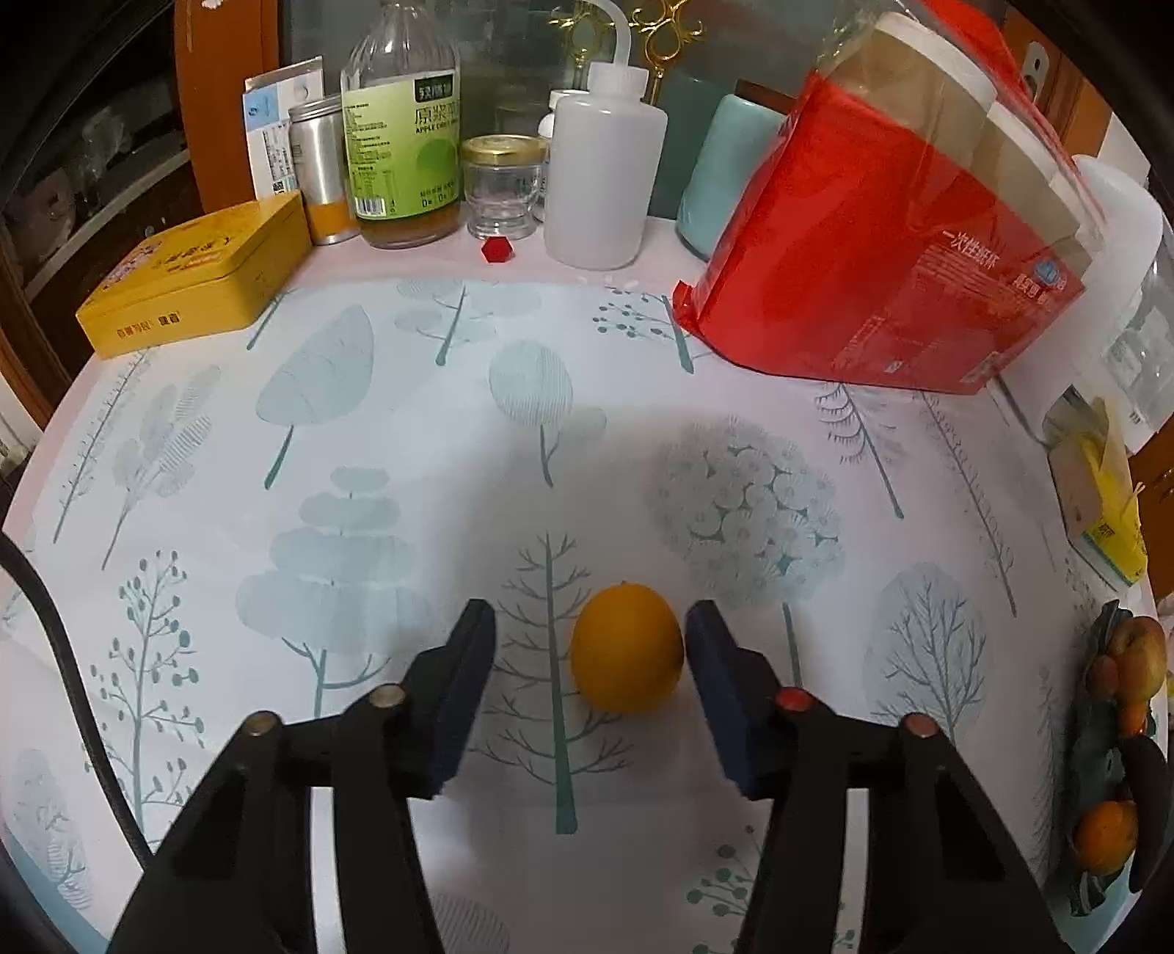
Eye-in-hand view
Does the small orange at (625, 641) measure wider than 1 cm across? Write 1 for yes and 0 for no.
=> 1
